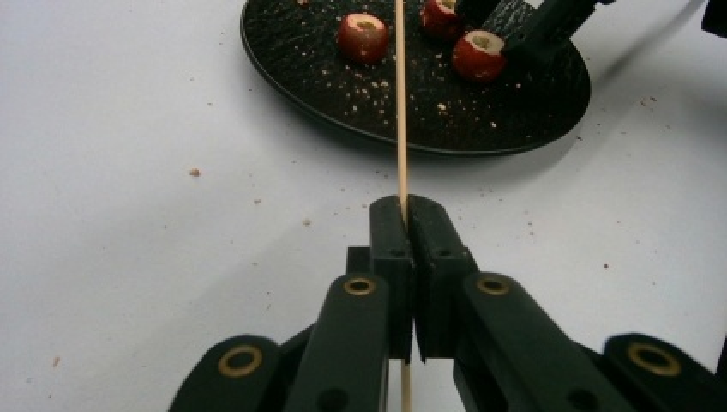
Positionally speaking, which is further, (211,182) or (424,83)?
(424,83)

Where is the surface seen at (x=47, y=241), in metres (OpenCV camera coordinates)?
(-0.118, 0.013, 0.138)

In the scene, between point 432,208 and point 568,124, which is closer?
point 432,208

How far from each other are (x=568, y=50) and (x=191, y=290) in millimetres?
258

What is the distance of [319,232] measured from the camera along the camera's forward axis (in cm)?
15.6

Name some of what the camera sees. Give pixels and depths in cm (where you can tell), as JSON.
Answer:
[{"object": "plate", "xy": [515, 117], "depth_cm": 19.9}, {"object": "skewer", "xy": [400, 103]}]

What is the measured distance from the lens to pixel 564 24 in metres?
0.198

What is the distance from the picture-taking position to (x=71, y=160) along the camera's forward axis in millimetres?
161

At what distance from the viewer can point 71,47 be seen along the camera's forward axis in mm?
206

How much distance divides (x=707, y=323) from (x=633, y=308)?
1.25 inches

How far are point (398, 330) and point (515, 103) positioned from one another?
0.175m

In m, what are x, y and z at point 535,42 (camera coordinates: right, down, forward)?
(0.097, -0.091, 0.205)

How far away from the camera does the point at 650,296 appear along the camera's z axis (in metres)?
0.160

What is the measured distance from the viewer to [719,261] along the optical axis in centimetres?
17.7

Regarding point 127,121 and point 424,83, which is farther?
point 424,83

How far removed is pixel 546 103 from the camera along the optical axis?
20.7cm

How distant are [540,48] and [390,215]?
0.171 metres

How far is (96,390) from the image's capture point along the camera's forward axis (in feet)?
0.367
